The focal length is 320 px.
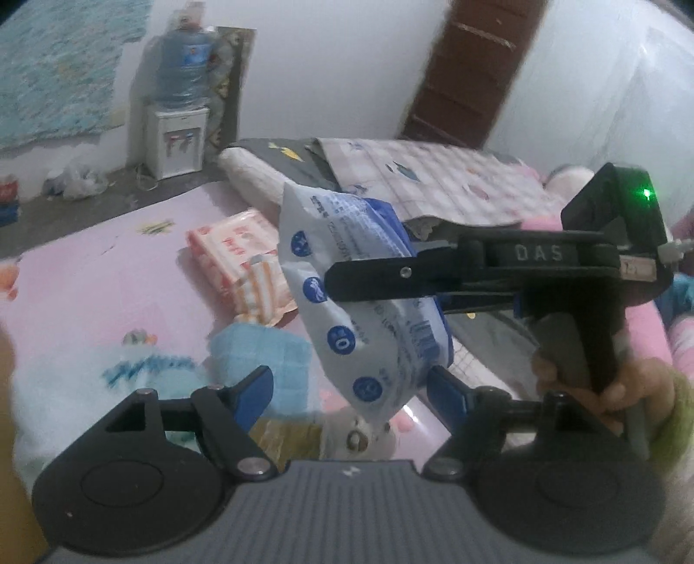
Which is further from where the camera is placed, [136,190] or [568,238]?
[136,190]

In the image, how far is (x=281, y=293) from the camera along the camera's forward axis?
14.99 inches

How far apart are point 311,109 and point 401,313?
2239mm

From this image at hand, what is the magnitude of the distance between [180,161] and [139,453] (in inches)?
69.25

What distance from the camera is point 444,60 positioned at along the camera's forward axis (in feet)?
7.076

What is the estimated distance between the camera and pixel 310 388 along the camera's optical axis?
0.298 m

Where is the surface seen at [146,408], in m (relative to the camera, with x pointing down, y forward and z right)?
(0.033, 0.080, -0.062)

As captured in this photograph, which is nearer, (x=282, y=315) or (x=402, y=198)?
(x=282, y=315)

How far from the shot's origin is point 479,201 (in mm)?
701

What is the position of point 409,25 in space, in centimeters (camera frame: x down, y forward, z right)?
(-211.7, 184.5, 42.3)

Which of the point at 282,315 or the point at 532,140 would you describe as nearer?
the point at 282,315

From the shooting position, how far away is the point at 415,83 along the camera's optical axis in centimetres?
239.7

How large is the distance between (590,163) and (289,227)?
2.567m

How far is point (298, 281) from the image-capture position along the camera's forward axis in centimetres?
14.9

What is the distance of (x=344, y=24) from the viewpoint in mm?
1555

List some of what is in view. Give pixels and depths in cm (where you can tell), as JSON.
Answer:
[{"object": "pink mat", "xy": [100, 286], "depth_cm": 35.1}, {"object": "light blue cloth", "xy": [265, 356], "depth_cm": 29.6}, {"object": "small plush toy", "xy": [362, 438]}]

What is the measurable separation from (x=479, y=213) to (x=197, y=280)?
0.558 meters

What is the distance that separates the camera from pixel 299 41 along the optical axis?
58.62 inches
